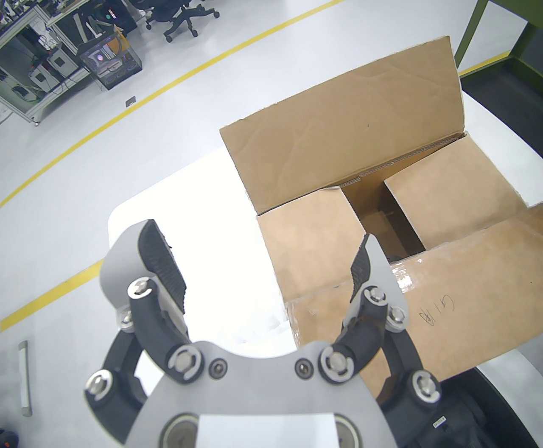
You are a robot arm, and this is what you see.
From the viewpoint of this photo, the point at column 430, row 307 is 19.4 cm away.
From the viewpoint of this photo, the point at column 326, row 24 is 167.5 cm away.
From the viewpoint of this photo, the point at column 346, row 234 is 23.8 cm away.
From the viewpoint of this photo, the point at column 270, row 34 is 179.8 cm away.
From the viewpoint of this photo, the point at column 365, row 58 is 143.1 cm away.
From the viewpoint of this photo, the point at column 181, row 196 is 54.1 cm away.
